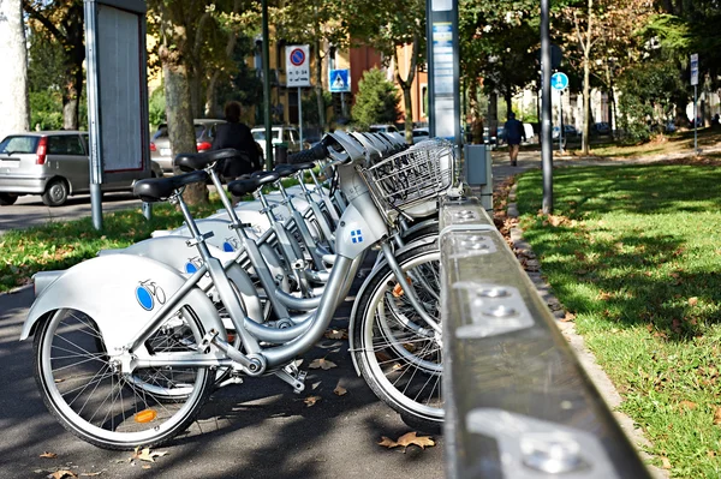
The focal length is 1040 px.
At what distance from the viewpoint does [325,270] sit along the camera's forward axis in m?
6.10

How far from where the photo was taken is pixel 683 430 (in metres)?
4.07

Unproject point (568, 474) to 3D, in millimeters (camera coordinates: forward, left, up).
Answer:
(834, -167, -189)

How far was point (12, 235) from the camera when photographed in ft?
42.5

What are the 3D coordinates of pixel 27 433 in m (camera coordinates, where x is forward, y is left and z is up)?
(4.81, 1.54, -0.90)

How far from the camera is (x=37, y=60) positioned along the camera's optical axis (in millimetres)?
56906

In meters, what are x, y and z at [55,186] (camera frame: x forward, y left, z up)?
(21.95, 6.42, 1.11)

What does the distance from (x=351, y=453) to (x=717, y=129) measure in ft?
153

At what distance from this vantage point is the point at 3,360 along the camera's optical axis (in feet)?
20.9

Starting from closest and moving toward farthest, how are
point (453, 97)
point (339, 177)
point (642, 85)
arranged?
point (339, 177) < point (453, 97) < point (642, 85)

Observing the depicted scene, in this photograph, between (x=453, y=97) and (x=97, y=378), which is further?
(x=453, y=97)

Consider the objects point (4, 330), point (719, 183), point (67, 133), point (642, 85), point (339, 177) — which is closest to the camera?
point (339, 177)

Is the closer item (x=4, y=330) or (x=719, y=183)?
(x=4, y=330)

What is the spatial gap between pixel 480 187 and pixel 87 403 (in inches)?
152

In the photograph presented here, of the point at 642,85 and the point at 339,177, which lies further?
the point at 642,85

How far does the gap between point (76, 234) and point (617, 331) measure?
8.48 metres

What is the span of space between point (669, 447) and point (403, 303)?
1.31 m

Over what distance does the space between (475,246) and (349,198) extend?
2.42 m

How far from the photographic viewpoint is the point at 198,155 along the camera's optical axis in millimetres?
4871

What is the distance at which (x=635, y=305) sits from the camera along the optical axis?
269 inches

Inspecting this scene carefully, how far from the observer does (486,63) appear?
53031 millimetres

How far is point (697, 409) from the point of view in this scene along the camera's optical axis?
14.3 feet

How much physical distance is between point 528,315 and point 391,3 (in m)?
35.0
